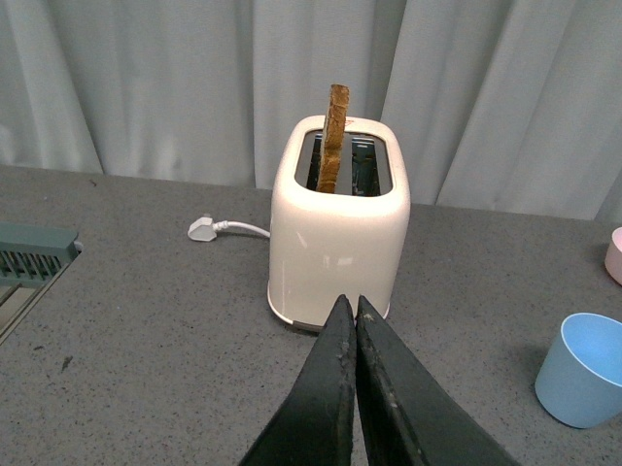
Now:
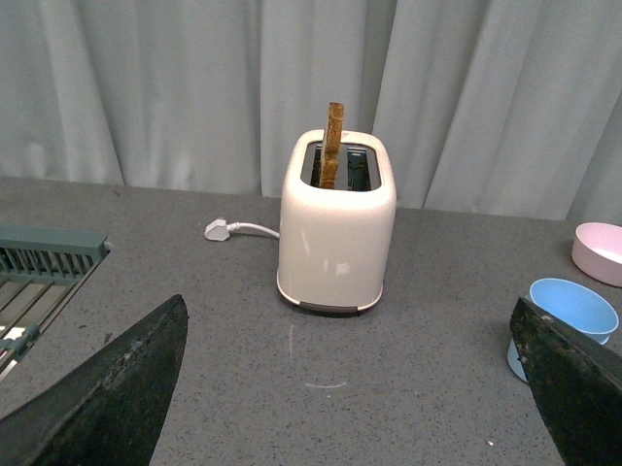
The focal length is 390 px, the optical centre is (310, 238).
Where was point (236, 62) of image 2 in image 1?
[225, 35]
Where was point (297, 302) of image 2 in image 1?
[290, 321]
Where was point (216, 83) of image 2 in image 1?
[202, 60]
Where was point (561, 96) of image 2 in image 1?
[603, 79]
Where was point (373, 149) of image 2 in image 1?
[383, 141]
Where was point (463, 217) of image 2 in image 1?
[479, 216]
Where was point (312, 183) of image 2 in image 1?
[309, 181]
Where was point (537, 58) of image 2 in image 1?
[579, 33]
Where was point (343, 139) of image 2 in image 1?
[347, 127]
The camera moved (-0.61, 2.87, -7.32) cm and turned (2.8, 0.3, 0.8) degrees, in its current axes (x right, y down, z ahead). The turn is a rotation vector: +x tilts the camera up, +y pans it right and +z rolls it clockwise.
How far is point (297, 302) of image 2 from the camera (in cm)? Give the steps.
Same point in image 1: (290, 321)
Lens distortion: small
Without the rotation = (290, 321) rotated by (-2.8, -0.3, -0.8) degrees = (289, 341)
Shift in y = 341 - 302 = 39 px
Pixels from centre = 341 - 238 = 103 px
Depth = (focal length * move down - pixels from centre * move ahead) / shift = (390 * 2.87 - 103 * (-7.32)) / 39 = (1119.3 - (-753.96)) / 39 = 1873.26 / 39 = 48.0 cm
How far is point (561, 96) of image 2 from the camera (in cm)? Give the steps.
Same point in image 1: (603, 79)
Lens distortion: small
Without the rotation = (603, 79) rotated by (-2.8, -0.3, -0.8) degrees = (592, 97)
Shift in x = 592 - 561 = 31 px
Pixels from centre = 592 - 310 = 282 px
Depth = (focal length * move right - pixels from centre * move ahead) / shift = (390 * (-0.61) - 282 * (-7.32)) / 31 = (-237.9 - (-2064.24)) / 31 = 1826.34 / 31 = 58.9 cm
